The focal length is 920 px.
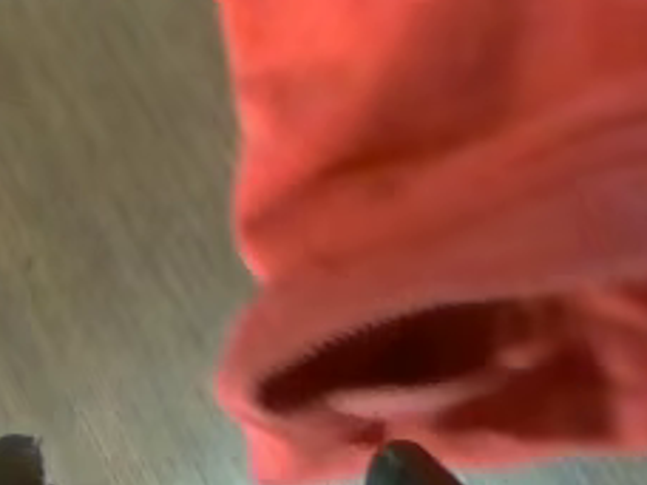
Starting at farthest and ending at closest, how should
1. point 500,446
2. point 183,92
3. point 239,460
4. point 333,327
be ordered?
point 239,460 → point 183,92 → point 500,446 → point 333,327

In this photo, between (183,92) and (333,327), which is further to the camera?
(183,92)

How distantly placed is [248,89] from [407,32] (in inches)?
1.30

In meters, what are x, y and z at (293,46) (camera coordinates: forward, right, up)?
(0.169, -0.006, 0.036)

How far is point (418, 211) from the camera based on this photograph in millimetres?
156

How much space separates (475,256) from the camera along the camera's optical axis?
14.2 centimetres

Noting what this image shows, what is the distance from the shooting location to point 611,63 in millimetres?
150

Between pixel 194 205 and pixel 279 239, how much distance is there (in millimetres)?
50

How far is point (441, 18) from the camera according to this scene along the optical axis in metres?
0.158

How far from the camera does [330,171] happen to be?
0.169m

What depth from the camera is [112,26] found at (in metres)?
0.207

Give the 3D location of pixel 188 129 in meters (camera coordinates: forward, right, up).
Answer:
(0.208, -0.031, 0.026)

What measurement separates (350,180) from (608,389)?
0.054m

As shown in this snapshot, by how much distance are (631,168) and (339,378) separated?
55 millimetres

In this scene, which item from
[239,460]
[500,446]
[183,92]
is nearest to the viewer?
[500,446]

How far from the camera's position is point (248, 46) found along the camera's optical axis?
173 mm

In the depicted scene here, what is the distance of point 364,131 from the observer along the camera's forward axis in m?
0.166

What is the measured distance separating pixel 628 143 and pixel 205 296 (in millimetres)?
108

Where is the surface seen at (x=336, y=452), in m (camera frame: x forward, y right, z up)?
(0.165, 0.001, -0.036)

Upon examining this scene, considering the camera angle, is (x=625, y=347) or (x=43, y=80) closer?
(x=625, y=347)

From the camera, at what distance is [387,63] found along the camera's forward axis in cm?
16.3

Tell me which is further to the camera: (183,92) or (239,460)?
(239,460)

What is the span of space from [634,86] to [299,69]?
57 millimetres
